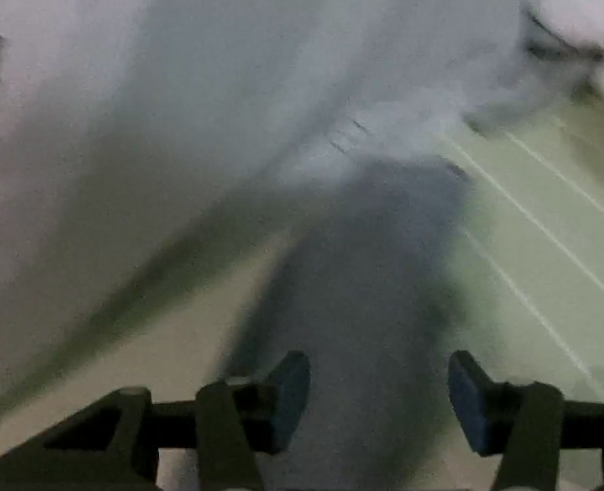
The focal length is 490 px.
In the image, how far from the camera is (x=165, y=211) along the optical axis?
12.90 inches

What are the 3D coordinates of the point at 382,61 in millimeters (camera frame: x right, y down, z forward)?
(51, -124, 308)

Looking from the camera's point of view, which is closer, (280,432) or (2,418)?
(280,432)

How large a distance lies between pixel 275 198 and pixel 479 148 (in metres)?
0.16

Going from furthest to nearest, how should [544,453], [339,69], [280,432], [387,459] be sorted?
[339,69] → [387,459] → [280,432] → [544,453]

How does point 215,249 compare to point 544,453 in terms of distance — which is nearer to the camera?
point 544,453

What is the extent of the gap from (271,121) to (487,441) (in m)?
0.26

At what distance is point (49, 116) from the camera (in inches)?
10.20

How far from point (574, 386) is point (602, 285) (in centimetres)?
6.3

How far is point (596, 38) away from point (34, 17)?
0.37 metres

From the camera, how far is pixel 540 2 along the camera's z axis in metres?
0.30

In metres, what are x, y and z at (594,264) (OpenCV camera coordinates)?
(0.163, 0.011, 0.237)

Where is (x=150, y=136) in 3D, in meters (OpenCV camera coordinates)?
(-0.097, -0.067, 0.292)

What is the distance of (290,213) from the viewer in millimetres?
364

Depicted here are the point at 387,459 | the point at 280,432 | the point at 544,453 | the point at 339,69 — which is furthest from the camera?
the point at 339,69

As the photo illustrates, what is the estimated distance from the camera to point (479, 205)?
30.6cm

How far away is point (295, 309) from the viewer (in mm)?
325

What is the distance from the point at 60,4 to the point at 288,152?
0.596ft

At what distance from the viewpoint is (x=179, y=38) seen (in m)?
0.26

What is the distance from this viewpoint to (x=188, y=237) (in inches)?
13.73

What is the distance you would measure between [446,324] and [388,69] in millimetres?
174

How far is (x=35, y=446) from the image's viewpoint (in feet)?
0.22

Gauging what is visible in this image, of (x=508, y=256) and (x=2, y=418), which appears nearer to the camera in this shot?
(x=508, y=256)
